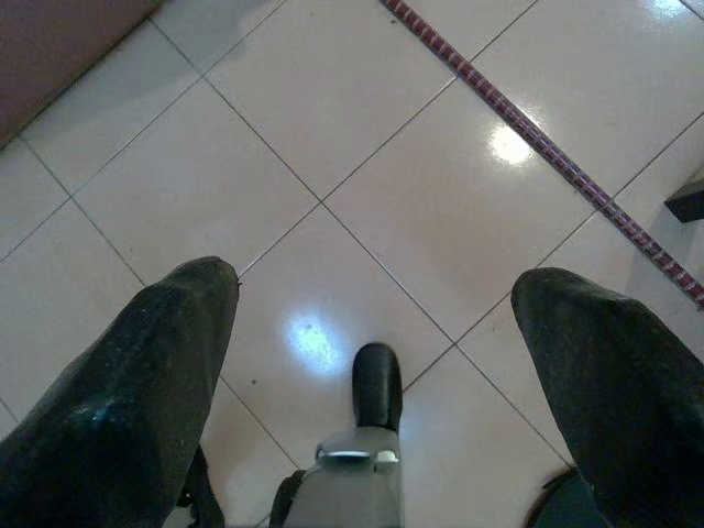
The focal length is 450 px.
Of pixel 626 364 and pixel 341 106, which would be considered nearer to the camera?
pixel 626 364

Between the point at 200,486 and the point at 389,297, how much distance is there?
1.260 feet

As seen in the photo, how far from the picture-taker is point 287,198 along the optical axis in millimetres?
681

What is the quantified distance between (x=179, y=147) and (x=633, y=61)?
68.9 cm

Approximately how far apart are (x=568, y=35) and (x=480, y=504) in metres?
0.685

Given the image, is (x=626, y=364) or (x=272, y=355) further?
(x=272, y=355)

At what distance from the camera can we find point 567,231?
25.16 inches

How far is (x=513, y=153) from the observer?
2.135 feet

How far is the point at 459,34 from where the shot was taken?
661 mm

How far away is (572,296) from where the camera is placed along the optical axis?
0.260ft

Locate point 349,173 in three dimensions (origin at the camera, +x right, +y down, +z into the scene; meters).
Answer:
(-0.005, -0.128, 0.672)

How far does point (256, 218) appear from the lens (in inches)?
26.91

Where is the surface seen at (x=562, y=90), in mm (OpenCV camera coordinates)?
(304, -243, 644)

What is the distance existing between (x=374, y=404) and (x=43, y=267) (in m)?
0.566

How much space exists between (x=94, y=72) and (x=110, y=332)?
0.828 meters

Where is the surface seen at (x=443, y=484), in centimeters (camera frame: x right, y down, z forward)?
(13.0, 32.1, 63.1)

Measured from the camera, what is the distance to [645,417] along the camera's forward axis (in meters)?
0.062

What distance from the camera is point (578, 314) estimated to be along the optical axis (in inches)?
3.02

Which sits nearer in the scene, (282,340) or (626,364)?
(626,364)

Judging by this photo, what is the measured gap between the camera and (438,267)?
0.651 m
